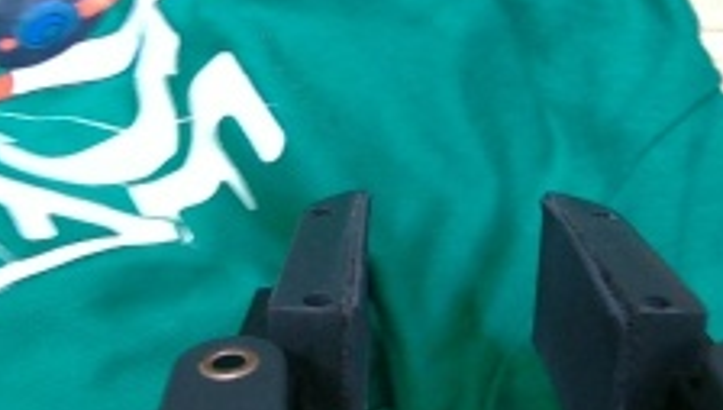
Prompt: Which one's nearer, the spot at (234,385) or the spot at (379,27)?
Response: spot at (234,385)

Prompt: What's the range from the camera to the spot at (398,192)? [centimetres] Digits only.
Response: 14.1

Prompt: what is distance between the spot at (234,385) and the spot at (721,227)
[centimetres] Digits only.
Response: 11.2

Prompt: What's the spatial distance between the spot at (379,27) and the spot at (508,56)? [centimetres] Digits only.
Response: 3.2

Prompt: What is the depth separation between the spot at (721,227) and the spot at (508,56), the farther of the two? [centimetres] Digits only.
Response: 2.9

